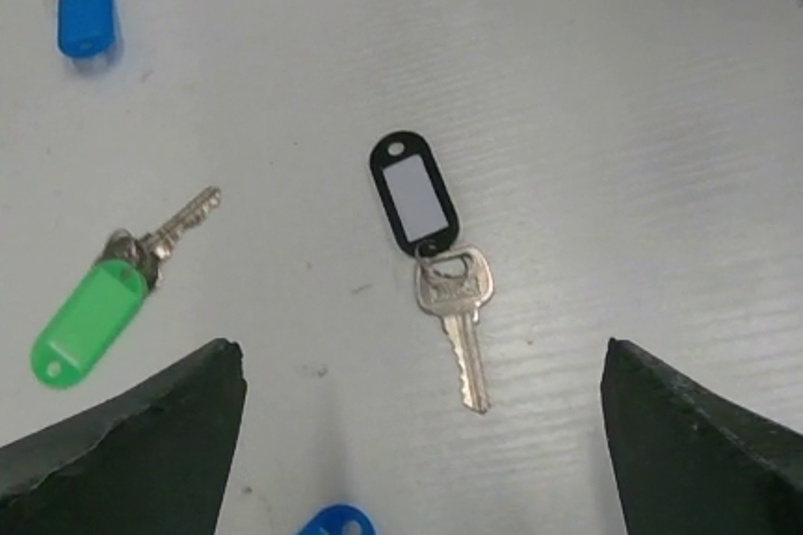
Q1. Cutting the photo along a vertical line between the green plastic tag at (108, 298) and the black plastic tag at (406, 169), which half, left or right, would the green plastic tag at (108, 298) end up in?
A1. Left

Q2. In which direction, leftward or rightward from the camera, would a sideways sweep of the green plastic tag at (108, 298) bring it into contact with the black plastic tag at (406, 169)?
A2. Rightward

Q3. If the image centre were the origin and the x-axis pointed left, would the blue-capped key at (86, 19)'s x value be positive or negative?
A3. Positive

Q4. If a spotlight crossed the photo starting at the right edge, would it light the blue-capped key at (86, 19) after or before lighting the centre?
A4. After

